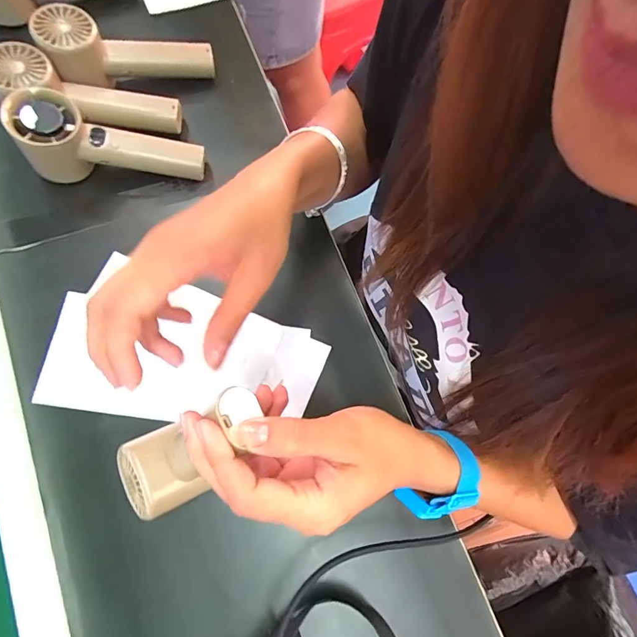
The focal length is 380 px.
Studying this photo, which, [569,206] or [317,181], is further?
[317,181]

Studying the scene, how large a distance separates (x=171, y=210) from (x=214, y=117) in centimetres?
13.9

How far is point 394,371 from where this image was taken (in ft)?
1.28

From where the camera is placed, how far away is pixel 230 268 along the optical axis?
0.21 metres

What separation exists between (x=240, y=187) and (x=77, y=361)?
22.6cm

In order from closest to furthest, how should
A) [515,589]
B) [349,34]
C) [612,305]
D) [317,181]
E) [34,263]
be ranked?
[612,305]
[317,181]
[34,263]
[515,589]
[349,34]

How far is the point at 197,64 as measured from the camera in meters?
0.42

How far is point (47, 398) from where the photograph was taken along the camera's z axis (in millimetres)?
326

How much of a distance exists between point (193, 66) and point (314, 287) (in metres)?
0.26

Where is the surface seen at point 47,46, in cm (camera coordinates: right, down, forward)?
(-24.2, -24.3, 36.0)

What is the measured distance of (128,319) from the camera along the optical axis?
0.613 feet

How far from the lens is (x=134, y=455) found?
0.27m

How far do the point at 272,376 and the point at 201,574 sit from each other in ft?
0.55

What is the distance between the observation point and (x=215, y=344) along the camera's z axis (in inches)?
8.65

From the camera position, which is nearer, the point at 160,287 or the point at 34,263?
the point at 160,287

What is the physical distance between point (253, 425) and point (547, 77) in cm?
19.7

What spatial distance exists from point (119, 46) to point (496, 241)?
1.342 feet

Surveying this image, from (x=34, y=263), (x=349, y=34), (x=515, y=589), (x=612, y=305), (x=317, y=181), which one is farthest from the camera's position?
(x=349, y=34)

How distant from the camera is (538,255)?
7.96 inches

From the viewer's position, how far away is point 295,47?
758 millimetres

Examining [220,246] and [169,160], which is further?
[169,160]

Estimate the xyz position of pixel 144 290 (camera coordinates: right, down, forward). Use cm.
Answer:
(-8.4, -1.3, 18.8)

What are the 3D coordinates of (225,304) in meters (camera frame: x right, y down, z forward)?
(-0.051, -0.007, 0.215)
